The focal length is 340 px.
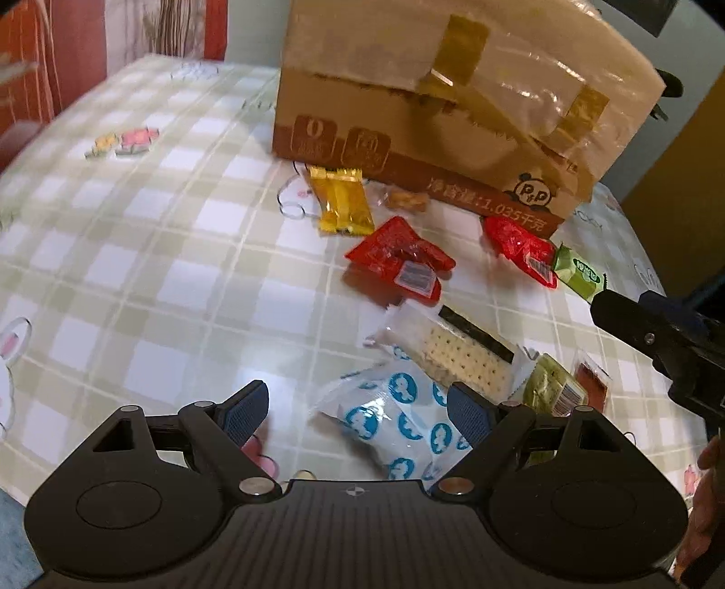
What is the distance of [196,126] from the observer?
27.5 cm

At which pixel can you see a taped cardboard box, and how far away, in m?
(435, 113), 0.216 m

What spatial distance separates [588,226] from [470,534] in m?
0.45

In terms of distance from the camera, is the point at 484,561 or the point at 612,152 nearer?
the point at 484,561

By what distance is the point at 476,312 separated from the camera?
237 mm

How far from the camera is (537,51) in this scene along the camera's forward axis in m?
0.15

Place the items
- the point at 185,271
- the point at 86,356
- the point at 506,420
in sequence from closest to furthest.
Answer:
the point at 506,420 < the point at 86,356 < the point at 185,271

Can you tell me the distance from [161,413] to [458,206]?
0.28 metres

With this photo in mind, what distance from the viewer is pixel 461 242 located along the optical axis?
0.27 metres

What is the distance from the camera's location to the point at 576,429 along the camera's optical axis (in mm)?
74

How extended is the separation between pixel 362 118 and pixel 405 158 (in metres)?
0.05

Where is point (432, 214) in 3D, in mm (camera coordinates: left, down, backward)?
(-66, -79, -281)

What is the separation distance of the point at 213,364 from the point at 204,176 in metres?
0.16

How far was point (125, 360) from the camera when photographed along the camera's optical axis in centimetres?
15.9

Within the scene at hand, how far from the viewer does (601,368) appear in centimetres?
23.9

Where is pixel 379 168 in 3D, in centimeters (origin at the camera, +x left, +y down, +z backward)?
(-1.9, -11.6, -26.7)

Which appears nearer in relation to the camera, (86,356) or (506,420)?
(506,420)

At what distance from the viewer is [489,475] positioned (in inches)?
2.46

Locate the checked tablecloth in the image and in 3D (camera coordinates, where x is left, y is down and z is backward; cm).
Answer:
[136,254], at (15.0, -3.5, -19.3)
